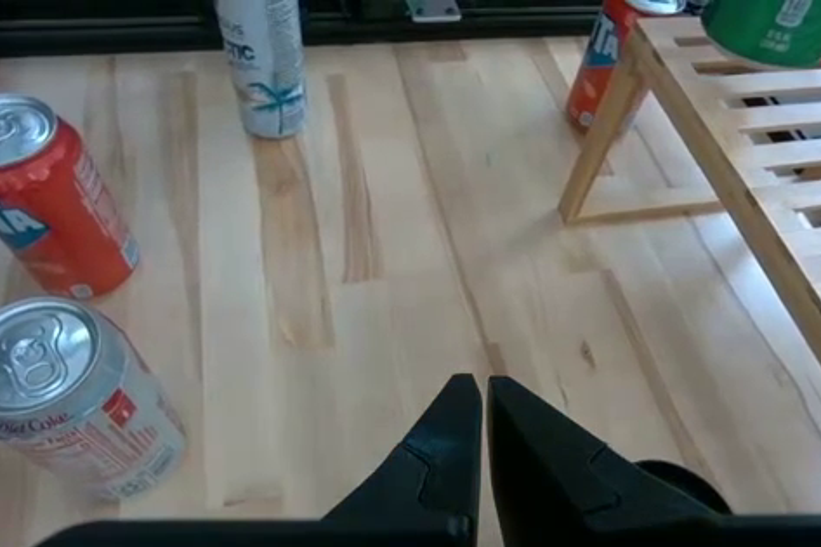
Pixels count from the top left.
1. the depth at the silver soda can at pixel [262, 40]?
401 mm.
